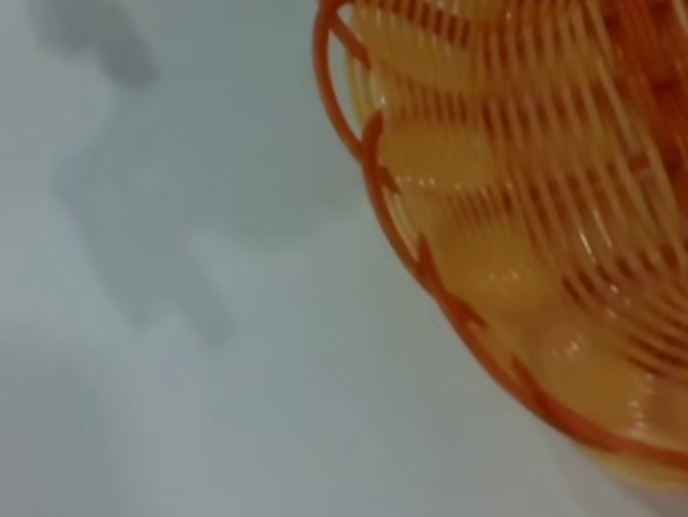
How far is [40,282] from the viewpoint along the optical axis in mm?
321

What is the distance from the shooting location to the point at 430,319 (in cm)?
28.7

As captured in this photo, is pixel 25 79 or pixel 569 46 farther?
pixel 25 79

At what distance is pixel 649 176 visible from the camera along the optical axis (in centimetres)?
26.2

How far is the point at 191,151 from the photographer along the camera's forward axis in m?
0.33

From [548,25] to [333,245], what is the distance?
0.241 ft

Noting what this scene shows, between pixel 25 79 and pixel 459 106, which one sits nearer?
pixel 459 106

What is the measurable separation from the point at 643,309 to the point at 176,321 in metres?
0.12

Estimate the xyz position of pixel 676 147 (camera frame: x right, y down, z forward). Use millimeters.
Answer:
(71, -24, 264)

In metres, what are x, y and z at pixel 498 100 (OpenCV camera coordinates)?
(0.035, -0.036, 0.279)

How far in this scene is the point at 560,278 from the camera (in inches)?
10.02

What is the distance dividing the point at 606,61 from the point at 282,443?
0.11 meters

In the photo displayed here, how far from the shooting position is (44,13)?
36.9cm

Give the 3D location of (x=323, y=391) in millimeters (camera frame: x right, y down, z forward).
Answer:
(-5, 30, 285)

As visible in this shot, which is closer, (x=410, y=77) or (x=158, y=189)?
(x=410, y=77)

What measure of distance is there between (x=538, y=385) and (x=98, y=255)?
0.14 metres

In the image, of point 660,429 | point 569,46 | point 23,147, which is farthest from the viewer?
point 23,147

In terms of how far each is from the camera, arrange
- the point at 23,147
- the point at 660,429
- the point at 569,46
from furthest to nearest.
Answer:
1. the point at 23,147
2. the point at 569,46
3. the point at 660,429

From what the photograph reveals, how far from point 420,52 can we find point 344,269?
5.7cm

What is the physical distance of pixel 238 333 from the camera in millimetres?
299

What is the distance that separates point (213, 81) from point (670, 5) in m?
0.12

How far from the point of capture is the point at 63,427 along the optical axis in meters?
0.30

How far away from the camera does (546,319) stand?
0.818ft
